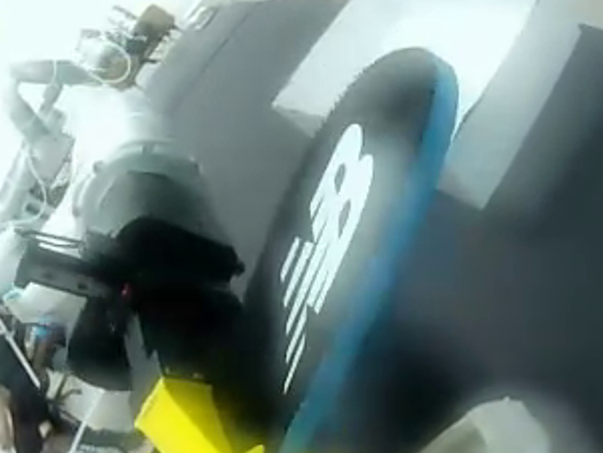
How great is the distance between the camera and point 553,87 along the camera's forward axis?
412mm

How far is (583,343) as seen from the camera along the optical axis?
28.6 centimetres

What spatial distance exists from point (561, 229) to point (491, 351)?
134 mm

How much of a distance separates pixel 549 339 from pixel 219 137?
927 mm

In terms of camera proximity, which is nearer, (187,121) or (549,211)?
(549,211)

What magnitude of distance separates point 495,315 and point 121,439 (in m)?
2.55

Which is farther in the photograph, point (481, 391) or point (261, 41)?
point (261, 41)

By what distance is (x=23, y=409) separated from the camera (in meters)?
2.04

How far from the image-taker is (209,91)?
1.35m

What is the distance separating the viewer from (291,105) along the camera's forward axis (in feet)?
2.04

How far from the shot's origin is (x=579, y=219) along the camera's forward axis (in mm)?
336

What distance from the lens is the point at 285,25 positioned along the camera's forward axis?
1118mm

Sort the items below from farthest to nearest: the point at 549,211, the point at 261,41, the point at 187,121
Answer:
the point at 187,121
the point at 261,41
the point at 549,211

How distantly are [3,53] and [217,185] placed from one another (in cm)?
381.2

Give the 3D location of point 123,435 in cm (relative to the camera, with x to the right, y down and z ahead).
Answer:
(-110.5, 126.0, 220.6)

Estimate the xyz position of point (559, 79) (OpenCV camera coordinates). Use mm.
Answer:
(301, -185, 410)

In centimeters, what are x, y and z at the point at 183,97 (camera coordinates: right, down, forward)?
(-45.9, -52.6, 159.0)

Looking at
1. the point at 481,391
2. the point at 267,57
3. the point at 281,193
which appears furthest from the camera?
the point at 267,57

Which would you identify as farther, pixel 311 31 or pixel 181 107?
pixel 181 107

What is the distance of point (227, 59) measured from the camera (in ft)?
4.50

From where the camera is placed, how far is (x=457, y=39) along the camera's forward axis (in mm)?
423

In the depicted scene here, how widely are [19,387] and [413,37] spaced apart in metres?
2.94

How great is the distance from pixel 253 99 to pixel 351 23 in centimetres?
44.5
